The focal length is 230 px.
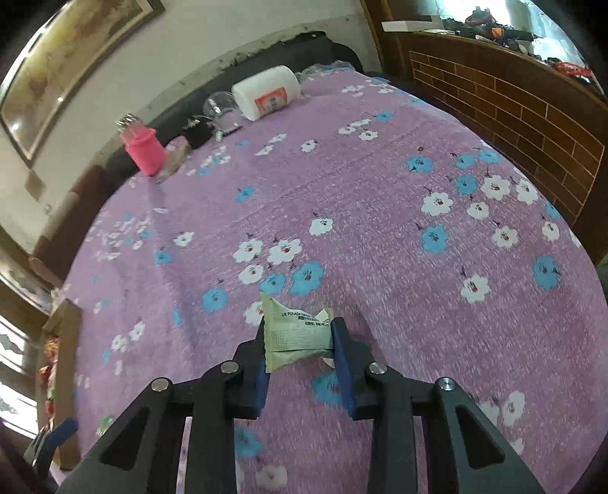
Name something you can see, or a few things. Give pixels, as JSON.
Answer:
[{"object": "brown wooden sideboard", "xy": [513, 114]}]

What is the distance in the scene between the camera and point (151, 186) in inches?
16.18

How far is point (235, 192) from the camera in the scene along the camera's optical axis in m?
0.254

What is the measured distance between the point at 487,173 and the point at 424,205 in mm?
72

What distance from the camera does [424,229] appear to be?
0.480 ft

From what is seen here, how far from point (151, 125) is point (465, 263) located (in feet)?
5.580

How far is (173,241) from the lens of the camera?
244 millimetres

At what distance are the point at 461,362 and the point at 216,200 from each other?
11.06 inches

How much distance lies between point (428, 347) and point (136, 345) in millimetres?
249

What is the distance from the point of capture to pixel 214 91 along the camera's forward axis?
1033 mm

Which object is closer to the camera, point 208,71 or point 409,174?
point 409,174

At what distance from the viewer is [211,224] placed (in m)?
0.236

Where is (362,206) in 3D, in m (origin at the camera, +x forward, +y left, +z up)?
(0.175, -0.049, 0.044)

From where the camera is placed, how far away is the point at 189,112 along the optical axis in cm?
107.2

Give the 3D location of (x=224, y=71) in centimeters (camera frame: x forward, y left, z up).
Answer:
(105.4, 49.0, 122.2)

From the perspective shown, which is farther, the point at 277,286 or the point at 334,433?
the point at 277,286

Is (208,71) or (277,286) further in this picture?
(208,71)

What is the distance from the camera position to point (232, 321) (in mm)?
160
